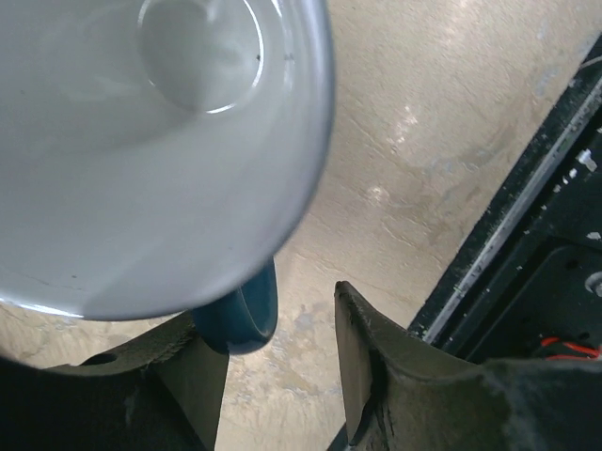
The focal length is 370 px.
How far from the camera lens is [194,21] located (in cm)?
13.4

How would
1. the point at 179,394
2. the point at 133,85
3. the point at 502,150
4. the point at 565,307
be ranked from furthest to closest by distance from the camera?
1. the point at 565,307
2. the point at 502,150
3. the point at 133,85
4. the point at 179,394

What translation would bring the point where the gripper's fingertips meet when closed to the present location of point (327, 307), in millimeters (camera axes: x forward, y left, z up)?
(65, -21, -21)

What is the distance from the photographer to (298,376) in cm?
24.4

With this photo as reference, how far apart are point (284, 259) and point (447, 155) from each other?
96 millimetres

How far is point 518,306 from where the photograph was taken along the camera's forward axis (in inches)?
8.20

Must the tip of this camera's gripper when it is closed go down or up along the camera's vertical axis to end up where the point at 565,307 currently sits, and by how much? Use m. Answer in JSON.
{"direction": "down", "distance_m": 0.021}

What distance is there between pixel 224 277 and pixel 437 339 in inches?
7.85

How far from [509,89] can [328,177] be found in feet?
0.28

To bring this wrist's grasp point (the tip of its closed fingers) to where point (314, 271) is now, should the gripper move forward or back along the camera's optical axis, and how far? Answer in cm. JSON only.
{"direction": "forward", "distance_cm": 5.2}

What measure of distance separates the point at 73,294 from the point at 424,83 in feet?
0.48

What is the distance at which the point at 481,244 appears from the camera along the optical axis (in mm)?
194

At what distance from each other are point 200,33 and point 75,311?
0.368 ft

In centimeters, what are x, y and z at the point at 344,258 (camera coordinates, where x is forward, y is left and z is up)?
(19.6, -2.1, -1.6)

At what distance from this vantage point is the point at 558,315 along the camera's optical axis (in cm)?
21.1

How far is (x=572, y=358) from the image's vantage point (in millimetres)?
33

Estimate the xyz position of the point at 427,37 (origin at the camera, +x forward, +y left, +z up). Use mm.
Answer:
(144, -48, 76)

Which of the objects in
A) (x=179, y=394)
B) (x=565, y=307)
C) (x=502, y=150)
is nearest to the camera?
(x=179, y=394)

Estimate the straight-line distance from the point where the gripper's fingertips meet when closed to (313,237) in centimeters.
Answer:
4.7

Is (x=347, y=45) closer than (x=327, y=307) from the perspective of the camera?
Yes

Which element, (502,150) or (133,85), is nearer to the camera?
(133,85)

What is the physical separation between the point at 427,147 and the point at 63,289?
0.15 metres

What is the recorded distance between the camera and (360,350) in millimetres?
87

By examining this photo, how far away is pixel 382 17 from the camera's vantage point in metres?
0.14

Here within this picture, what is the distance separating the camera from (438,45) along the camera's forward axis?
145mm

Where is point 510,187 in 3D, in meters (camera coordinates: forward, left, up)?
(0.177, -0.100, 0.020)
